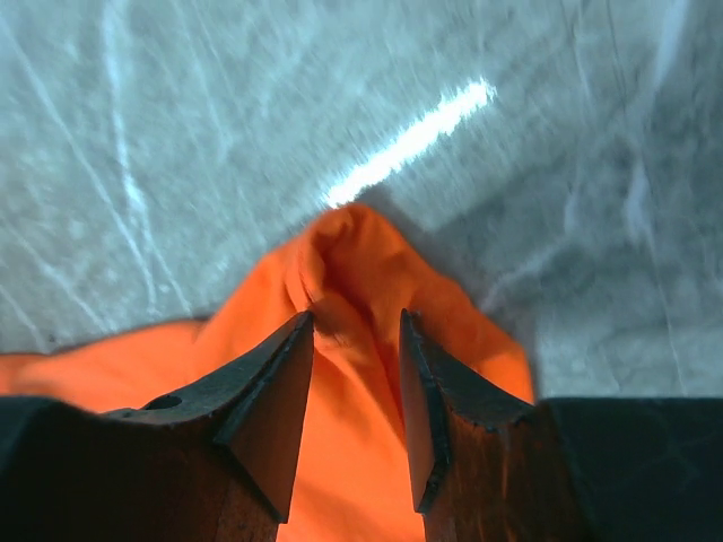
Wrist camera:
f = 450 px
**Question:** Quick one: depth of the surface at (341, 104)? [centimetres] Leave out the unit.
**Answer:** 14.1

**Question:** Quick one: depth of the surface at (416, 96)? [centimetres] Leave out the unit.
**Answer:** 12.8

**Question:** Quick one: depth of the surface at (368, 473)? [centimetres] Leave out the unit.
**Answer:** 20.2

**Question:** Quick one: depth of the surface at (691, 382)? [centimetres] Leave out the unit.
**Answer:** 12.5

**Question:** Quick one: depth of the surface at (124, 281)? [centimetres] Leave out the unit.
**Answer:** 26.6

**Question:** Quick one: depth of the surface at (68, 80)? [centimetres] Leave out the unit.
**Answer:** 20.6

